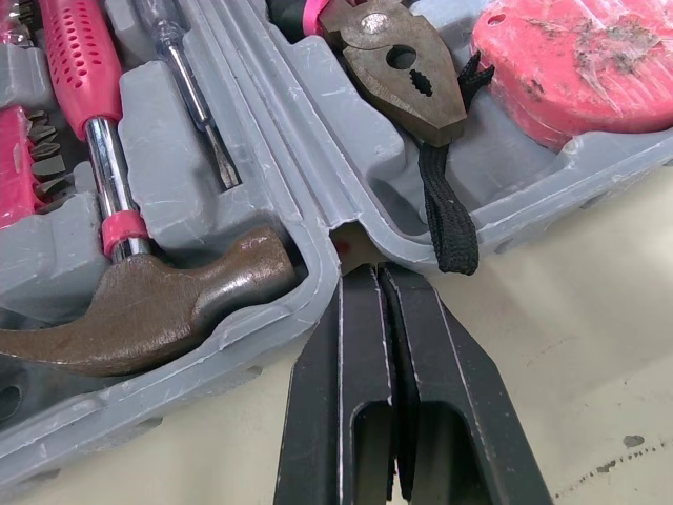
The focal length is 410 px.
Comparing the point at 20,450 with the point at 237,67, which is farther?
the point at 237,67

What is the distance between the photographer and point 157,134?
0.119m

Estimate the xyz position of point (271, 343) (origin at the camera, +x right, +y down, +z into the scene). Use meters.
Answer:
(-0.014, 0.019, 0.089)

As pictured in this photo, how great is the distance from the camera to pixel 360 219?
0.318 ft

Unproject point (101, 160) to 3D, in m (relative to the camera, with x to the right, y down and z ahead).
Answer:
(-0.069, -0.027, 0.119)

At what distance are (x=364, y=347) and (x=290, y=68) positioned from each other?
90 millimetres

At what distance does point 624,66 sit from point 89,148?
0.485 ft

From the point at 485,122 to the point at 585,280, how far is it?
0.162ft

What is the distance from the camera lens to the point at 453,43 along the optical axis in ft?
0.405

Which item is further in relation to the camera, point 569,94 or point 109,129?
point 109,129

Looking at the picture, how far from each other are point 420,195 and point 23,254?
4.14 inches

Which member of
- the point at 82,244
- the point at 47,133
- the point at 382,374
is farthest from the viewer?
the point at 47,133

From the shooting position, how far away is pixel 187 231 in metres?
0.107

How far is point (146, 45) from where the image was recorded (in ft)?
0.484

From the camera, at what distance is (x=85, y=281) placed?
10.8cm

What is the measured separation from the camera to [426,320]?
0.075 m

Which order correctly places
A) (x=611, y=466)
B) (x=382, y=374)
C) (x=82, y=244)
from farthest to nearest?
(x=82, y=244), (x=611, y=466), (x=382, y=374)

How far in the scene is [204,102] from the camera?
4.98 inches

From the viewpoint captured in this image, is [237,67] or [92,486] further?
[237,67]

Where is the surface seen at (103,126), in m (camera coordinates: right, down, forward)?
(-0.071, -0.039, 0.124)

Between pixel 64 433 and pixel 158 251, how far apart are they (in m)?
0.046

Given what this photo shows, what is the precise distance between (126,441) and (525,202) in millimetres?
112

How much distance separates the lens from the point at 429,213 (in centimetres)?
9.4
